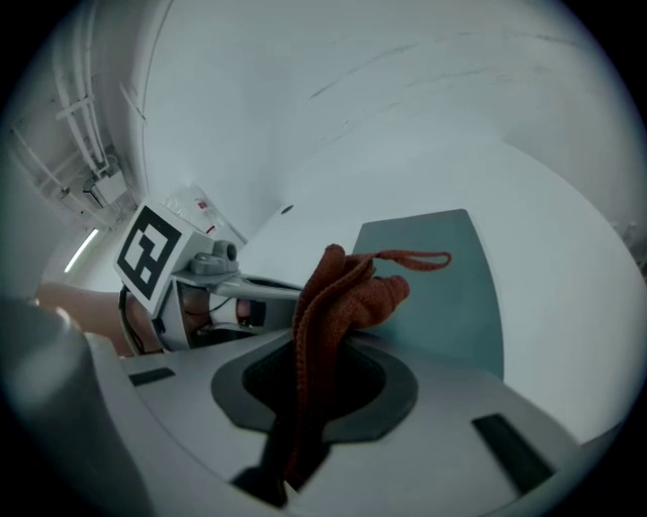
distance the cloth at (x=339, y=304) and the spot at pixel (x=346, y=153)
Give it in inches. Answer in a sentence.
Going straight from the cloth at (x=339, y=304) to the spot at pixel (x=346, y=153) covers 21.3 in.
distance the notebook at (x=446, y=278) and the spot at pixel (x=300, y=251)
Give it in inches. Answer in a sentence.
Going straight from the notebook at (x=446, y=278) to the spot at pixel (x=300, y=251) covers 10.0 in.
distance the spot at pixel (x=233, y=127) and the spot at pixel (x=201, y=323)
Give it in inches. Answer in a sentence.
Going straight from the spot at pixel (x=233, y=127) to the spot at pixel (x=201, y=323) covers 32.7 in.
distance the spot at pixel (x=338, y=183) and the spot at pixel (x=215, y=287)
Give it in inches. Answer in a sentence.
Going straight from the spot at pixel (x=338, y=183) to the spot at pixel (x=215, y=287) covers 20.4 in.
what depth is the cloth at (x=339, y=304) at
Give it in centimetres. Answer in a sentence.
From the lens, the cloth at (x=339, y=304) is about 9.1 cm away.
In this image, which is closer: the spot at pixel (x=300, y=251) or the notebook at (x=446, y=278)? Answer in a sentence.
Between the spot at pixel (x=300, y=251) and the notebook at (x=446, y=278), the one more in the foreground is the notebook at (x=446, y=278).
